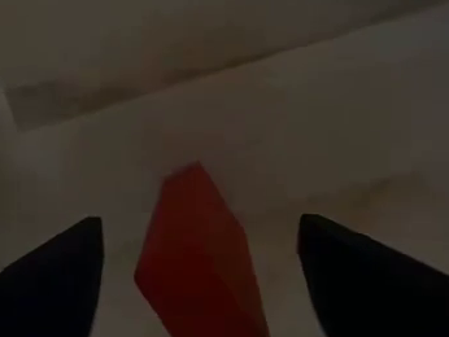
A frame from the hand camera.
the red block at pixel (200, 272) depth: 0.08 m
